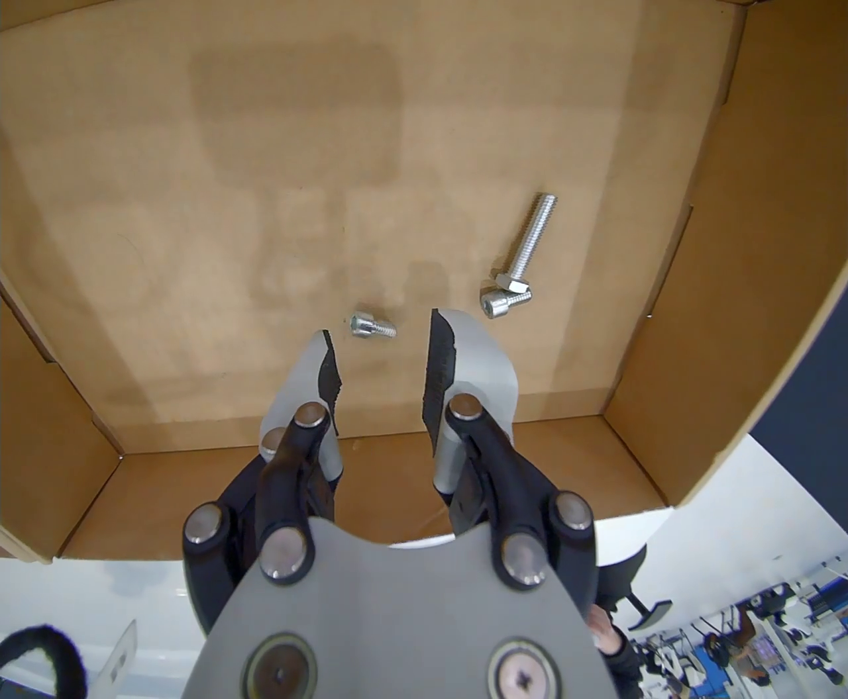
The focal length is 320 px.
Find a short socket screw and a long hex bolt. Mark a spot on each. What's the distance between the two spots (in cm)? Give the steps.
Short socket screw: pixel (372, 326), depth ≈ 14.7 cm
Long hex bolt: pixel (530, 239), depth ≈ 12.8 cm
Offset across the image ≈ 7.5 cm
Depth offset = 14.7 - 12.8 = 1.9 cm
Distance = sqrt(offset across the image^2 + depth offset^2) = sqrt(7.5^2 + 1.9^2) = 7.7 cm
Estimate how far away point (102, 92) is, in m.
0.096
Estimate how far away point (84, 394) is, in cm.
16.2
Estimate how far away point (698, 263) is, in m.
0.128
